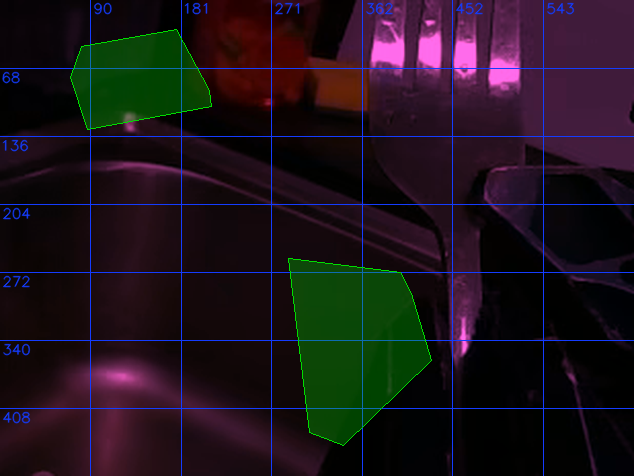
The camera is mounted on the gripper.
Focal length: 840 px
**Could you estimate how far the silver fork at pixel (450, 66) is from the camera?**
Somewhere near 127 millimeters.

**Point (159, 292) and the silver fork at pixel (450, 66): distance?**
That's roughly 506 millimeters.

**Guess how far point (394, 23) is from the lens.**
132 millimeters from the camera.

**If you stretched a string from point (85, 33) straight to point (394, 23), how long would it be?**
About 485 millimeters apart.

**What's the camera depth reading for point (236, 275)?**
Looks like 596 millimeters.

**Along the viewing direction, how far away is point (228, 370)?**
Somewhere near 619 millimeters.

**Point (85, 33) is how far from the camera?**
Somewhere near 573 millimeters.

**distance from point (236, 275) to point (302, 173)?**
Roughly 86 millimeters in a straight line.

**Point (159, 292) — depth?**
Somewhere near 611 millimeters.

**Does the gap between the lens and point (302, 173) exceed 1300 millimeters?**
nope

